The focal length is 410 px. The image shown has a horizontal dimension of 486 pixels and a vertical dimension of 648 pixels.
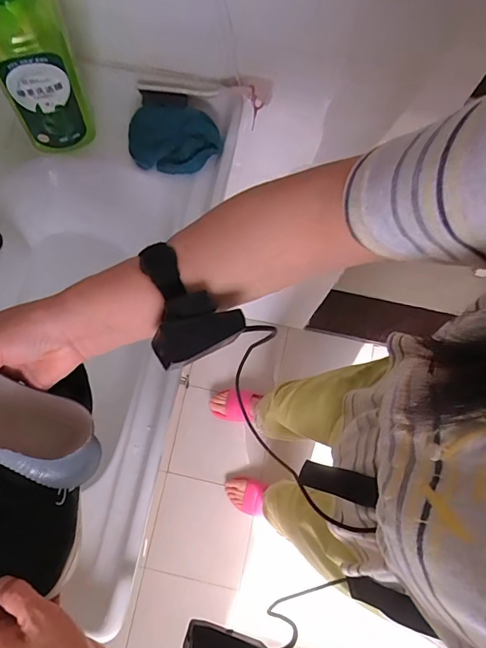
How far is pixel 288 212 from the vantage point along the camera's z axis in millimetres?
344

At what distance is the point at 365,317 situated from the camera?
61.92 inches

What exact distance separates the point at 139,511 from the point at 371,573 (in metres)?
0.28

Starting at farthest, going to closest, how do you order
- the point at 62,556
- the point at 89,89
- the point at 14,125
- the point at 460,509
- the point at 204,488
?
the point at 204,488
the point at 14,125
the point at 89,89
the point at 62,556
the point at 460,509

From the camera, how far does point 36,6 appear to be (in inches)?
21.84

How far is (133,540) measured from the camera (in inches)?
18.58

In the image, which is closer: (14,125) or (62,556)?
(62,556)

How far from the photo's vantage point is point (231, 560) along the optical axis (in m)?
1.21

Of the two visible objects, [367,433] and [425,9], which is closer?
[367,433]

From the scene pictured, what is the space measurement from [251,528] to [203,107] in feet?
3.83

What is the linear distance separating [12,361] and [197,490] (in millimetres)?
1141

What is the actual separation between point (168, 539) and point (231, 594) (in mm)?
255

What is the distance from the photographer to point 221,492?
1315 mm

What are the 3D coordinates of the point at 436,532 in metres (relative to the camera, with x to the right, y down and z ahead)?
(0.108, 0.122, 0.235)

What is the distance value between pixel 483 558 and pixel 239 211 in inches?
10.81

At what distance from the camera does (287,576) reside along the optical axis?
4.017 feet

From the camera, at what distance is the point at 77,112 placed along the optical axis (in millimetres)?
669

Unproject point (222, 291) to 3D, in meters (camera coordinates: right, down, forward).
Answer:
(-0.020, -0.020, 0.339)

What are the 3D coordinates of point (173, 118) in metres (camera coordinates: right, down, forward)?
(-0.123, -0.313, 0.728)

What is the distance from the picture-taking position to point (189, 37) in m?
0.75

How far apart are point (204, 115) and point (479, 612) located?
720 millimetres

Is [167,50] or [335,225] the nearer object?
[335,225]

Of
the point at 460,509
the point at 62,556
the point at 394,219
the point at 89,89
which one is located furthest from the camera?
the point at 89,89
